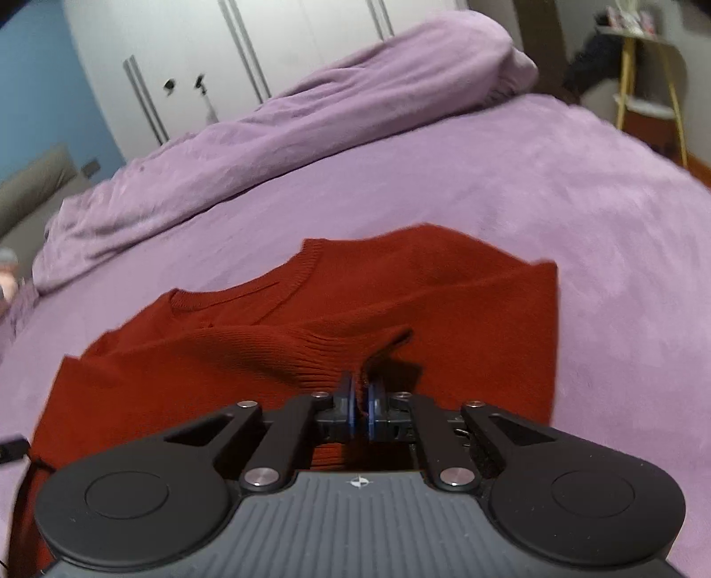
Estimate depth: the cardigan seen at column 466, row 285. Report lengths in centimetres. Answer in JSON.
Answer:
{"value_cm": 18.2}
Give the depth of the neckline seen at column 249, row 289 relative to the camera. Report lengths in centimetres. Answer in JSON.
Answer:
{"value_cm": 28.2}
How far is the point at column 291, row 303 from where the picture was taken (centimetres)? Answer in JSON.
Answer:
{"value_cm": 24.3}
how far apart the point at column 130, row 290 and the neckline seen at column 249, row 289
Report lengths in centimetres. Answer in JSON.
Answer:
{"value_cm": 29.1}
